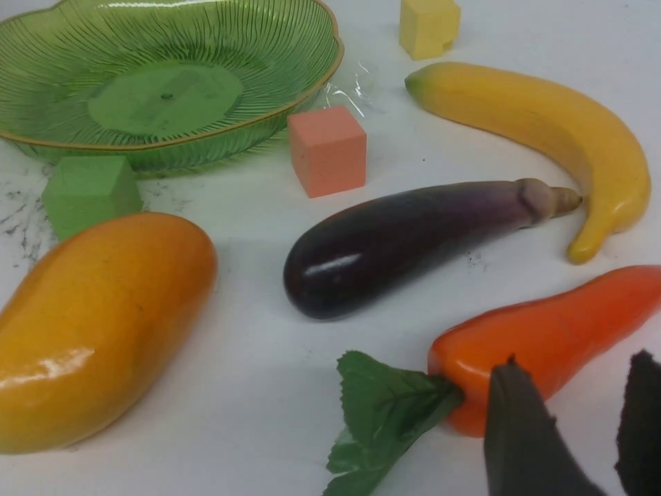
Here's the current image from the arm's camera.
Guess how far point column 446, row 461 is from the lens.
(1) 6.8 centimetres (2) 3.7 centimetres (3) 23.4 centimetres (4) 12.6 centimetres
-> 3
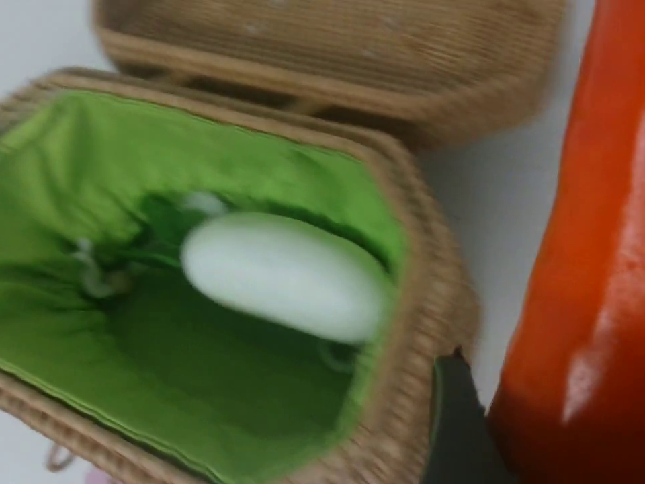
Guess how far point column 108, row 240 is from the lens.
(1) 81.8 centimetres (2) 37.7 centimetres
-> 2
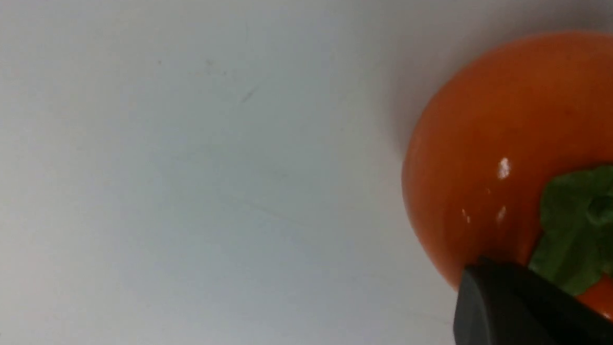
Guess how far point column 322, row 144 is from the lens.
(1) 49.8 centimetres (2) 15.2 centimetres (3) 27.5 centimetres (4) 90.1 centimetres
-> 2
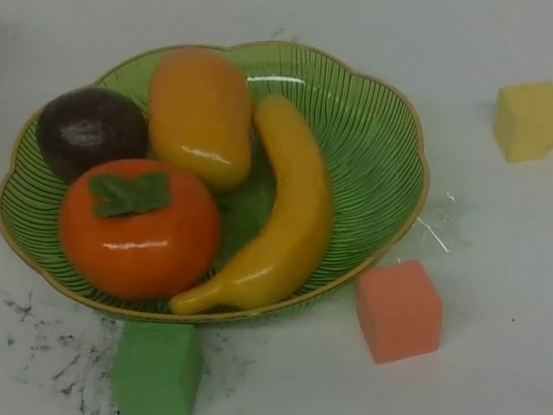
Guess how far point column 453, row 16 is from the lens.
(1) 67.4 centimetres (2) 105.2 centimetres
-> 1
